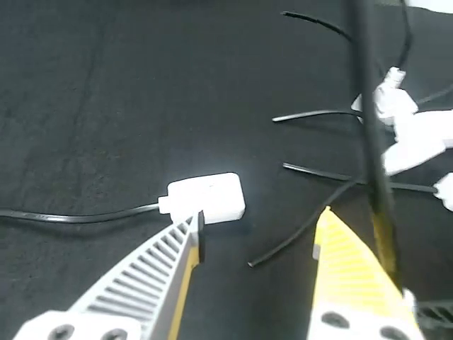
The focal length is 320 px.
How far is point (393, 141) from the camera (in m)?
0.297
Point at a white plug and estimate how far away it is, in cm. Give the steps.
Pixel: (214, 194)
Endpoints: (159, 206), (243, 194)
Size in the image = sqrt((243 - 159)**2 + (206 - 194)**2) = 85 px
True size ~ 5.8 cm
Distance from the camera = focal length * true size / size in the image = 320 * 5.8 / 85 = 21.8 cm
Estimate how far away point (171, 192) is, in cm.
22.2
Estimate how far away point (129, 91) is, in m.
0.284
